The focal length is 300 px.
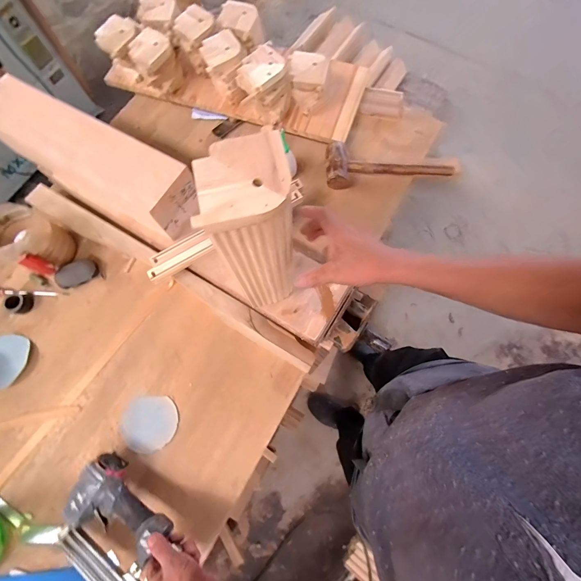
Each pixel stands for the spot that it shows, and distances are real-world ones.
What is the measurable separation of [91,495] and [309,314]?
1.651 ft

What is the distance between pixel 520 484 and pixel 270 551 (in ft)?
4.347

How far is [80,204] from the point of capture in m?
0.719

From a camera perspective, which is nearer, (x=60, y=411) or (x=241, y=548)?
(x=60, y=411)

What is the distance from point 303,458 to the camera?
1276 millimetres

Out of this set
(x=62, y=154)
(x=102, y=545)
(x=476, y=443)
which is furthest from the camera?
(x=62, y=154)

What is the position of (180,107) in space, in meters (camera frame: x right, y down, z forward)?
(-0.306, -0.509, 0.839)

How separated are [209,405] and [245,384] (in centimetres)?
8.5

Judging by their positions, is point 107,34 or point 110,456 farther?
point 107,34

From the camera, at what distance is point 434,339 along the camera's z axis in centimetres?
146.6

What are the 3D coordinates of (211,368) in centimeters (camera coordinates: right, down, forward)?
(-17.4, 17.0, 65.8)

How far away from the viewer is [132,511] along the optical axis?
53.0 cm

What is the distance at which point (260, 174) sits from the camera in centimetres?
30.7

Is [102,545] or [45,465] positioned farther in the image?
[45,465]

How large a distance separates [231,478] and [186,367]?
242 millimetres

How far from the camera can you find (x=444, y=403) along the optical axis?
0.334 m

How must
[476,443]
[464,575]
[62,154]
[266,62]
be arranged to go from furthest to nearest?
[266,62]
[62,154]
[476,443]
[464,575]

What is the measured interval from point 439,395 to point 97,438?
2.137 feet

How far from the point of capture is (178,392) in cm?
64.2

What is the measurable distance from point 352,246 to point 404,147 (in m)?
0.567

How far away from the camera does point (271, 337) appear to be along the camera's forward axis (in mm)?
638

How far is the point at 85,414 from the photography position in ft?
2.064

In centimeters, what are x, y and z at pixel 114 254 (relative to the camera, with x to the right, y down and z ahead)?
(-42.6, -8.7, 73.0)
